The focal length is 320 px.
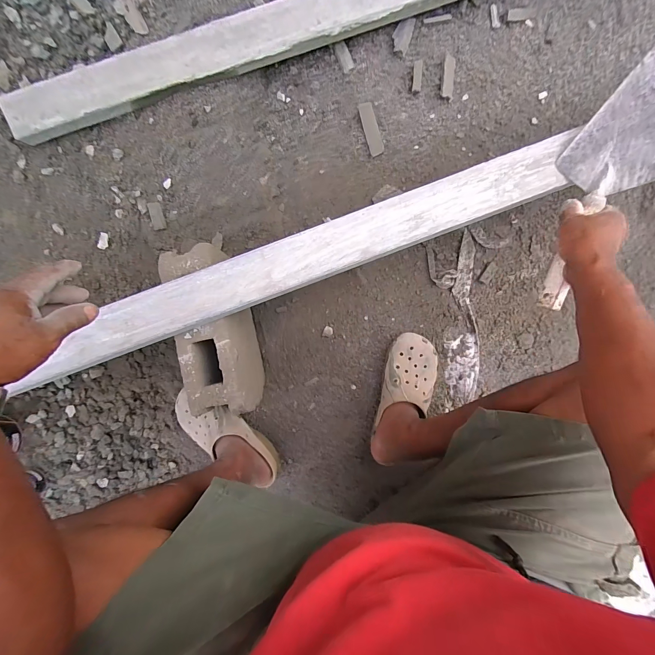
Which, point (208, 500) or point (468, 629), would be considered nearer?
point (468, 629)

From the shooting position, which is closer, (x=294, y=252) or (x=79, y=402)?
(x=294, y=252)

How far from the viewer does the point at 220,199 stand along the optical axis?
27.64 inches

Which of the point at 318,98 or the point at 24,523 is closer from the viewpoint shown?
the point at 24,523

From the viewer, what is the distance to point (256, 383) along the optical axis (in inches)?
25.31

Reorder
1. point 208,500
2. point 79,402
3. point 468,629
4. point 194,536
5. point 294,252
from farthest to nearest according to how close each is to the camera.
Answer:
1. point 79,402
2. point 294,252
3. point 208,500
4. point 194,536
5. point 468,629

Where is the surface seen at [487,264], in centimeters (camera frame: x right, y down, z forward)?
(36.0, -14.1, 71.0)

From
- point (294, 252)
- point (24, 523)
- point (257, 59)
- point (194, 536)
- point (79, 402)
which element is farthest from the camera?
point (79, 402)

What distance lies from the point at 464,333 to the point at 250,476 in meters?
0.55

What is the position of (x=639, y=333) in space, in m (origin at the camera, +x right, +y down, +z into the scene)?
(0.301, 0.006, 0.305)

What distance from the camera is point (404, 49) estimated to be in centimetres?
68.5

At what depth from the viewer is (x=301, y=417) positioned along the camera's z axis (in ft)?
2.38

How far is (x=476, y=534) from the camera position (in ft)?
1.28

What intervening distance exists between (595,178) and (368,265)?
0.40 m

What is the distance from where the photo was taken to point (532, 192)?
498mm

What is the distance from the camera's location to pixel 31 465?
729 millimetres

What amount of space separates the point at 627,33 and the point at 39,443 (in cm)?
161.7

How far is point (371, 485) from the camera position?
71.4 centimetres

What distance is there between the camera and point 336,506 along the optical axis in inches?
28.24

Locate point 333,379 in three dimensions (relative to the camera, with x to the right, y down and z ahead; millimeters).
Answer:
(14, 117, 719)

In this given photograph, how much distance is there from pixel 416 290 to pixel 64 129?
82.6cm

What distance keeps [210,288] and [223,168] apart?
1.133ft

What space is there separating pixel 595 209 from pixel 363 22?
57.4 centimetres
